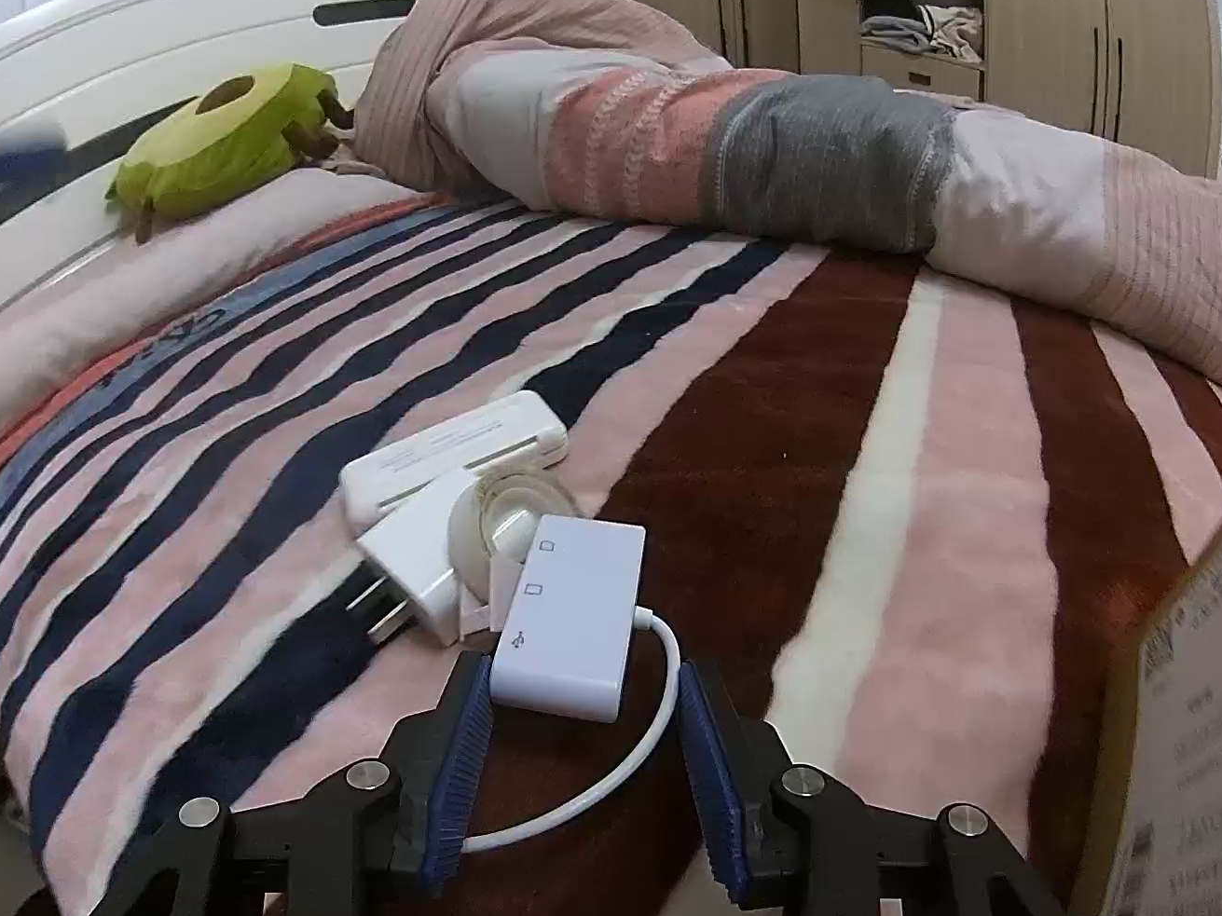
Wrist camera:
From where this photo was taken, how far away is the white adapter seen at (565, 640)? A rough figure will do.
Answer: 0.12 metres.
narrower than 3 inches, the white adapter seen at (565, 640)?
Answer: Yes.
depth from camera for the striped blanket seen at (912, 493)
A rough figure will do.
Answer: 0.17 metres.
